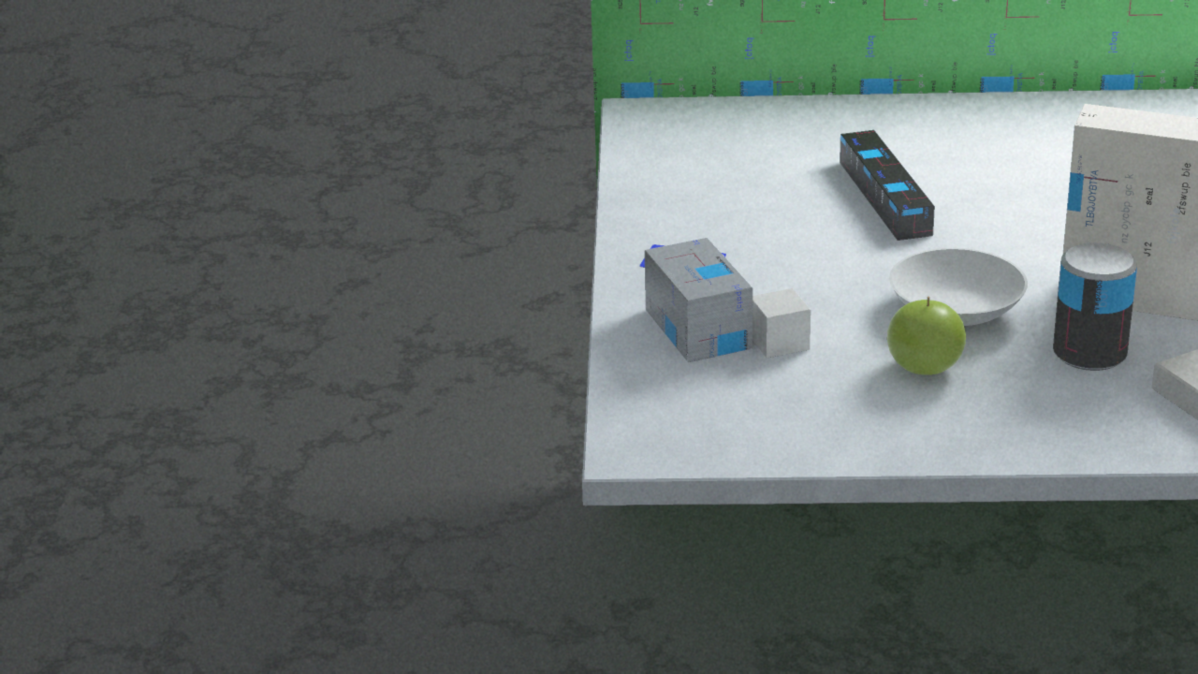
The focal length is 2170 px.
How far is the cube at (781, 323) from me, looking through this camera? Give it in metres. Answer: 2.20m.
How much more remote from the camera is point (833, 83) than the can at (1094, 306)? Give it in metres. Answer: 0.63m.
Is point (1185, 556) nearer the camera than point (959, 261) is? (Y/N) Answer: N.
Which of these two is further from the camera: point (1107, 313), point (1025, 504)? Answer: Point (1025, 504).
